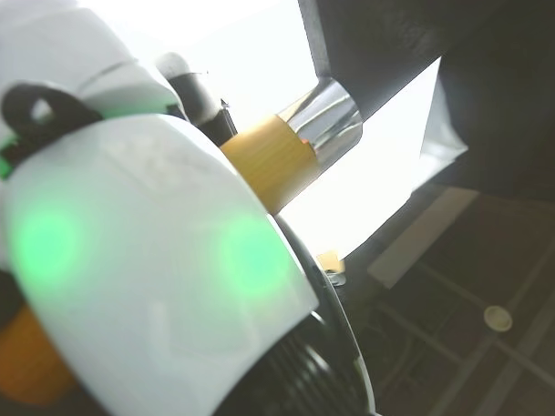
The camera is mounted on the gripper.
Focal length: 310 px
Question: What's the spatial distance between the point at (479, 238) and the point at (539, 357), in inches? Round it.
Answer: 30 inches

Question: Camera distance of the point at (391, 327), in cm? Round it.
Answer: 180 centimetres

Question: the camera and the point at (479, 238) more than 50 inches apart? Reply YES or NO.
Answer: YES

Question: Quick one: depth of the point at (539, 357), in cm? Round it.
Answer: 153 centimetres

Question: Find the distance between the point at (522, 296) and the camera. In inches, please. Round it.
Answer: 68 inches

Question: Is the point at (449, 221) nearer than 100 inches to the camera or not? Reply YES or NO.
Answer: YES

